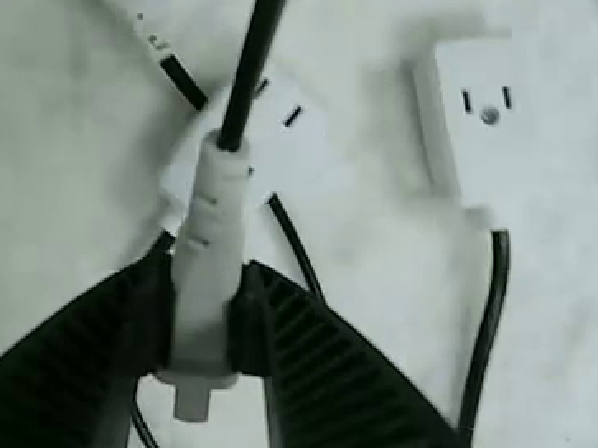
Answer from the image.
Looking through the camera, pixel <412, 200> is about 23.7 centimetres away.
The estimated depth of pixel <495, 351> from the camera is 23.5 centimetres.
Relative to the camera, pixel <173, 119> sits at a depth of 23.0 centimetres.
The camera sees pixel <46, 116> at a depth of 22.5 centimetres.
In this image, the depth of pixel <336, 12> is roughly 24.0 centimetres.
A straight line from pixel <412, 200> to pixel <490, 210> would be 2.4 centimetres long.
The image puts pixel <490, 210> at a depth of 22.3 centimetres.
